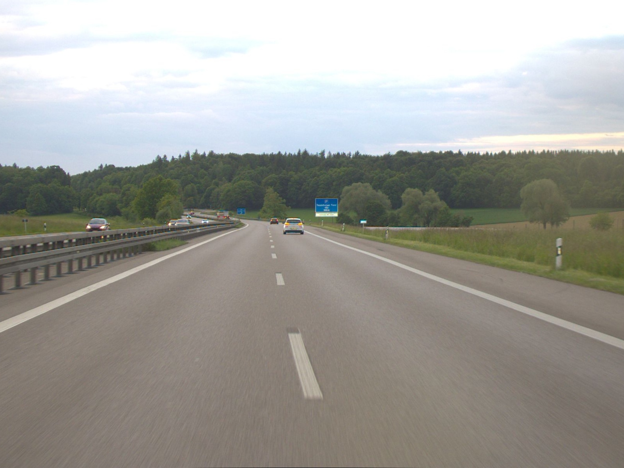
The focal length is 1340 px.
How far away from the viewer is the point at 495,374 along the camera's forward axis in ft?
42.0

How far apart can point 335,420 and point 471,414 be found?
113 centimetres

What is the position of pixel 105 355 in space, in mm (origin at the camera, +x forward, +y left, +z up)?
(14040, 2167, -1269)

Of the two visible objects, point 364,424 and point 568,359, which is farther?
point 568,359

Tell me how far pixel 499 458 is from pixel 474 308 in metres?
13.5

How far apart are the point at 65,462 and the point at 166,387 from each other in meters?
3.52

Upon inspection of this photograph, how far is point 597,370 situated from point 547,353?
4.93ft

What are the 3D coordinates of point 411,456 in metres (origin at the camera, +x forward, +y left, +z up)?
(8.51, -0.63, -1.40)

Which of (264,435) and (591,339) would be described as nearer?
(264,435)

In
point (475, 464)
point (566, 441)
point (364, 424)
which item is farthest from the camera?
point (364, 424)

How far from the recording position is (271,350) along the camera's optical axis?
14.7m

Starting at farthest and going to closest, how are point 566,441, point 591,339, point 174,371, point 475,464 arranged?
1. point 591,339
2. point 174,371
3. point 566,441
4. point 475,464

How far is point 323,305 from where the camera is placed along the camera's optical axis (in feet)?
71.6

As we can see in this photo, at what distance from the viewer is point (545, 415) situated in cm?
1022

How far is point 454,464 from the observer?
322 inches

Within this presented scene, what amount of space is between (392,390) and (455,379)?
109 cm

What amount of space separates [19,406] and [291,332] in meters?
6.89

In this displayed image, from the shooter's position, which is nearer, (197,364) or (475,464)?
(475,464)

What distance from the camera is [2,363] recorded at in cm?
1325

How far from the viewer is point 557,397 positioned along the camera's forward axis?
1128 cm

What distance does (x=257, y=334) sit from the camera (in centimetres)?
1662

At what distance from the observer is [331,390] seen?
37.6 ft

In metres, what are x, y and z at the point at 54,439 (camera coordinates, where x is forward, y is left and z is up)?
(8.85, 1.71, -1.35)
